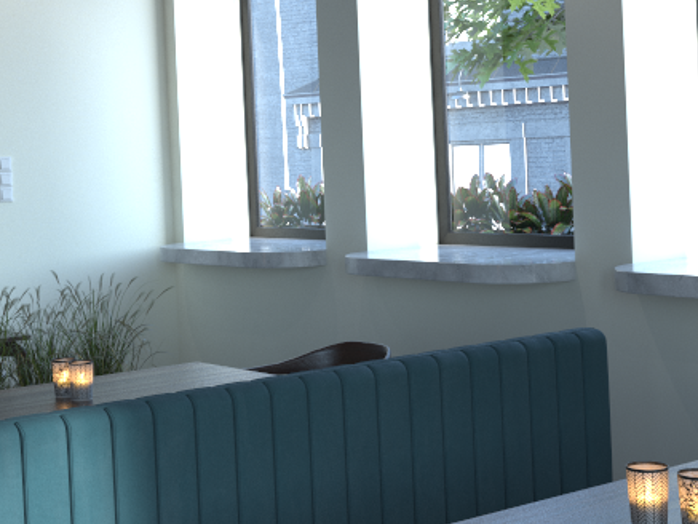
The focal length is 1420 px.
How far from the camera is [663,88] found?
5.81 m

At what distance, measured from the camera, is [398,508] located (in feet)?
12.0

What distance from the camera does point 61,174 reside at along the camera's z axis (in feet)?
25.4

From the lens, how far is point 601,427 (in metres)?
4.15

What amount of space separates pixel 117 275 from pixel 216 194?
777 mm

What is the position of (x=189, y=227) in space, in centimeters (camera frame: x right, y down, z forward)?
(-93, -20, 818)

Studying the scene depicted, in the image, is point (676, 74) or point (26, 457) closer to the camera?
point (26, 457)

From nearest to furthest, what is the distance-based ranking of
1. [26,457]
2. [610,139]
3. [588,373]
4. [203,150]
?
1. [26,457]
2. [588,373]
3. [610,139]
4. [203,150]

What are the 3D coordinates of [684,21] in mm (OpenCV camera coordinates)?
(1371, -989, 5891)

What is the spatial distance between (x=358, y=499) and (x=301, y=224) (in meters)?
4.63

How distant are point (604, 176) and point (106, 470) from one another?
126 inches

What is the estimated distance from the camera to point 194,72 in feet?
26.8

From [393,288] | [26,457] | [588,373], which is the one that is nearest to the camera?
[26,457]

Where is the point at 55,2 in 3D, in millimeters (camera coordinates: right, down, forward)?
(-1626, -1436, 7676)

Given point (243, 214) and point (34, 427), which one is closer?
point (34, 427)

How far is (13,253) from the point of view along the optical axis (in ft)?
24.8

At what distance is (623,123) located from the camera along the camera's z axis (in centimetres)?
569

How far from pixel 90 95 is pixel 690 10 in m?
3.45

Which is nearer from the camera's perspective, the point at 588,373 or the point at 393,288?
the point at 588,373

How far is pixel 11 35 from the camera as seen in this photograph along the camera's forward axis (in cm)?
751

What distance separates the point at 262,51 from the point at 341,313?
193cm

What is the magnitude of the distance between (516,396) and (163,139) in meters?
4.64

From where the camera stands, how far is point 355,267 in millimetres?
6551
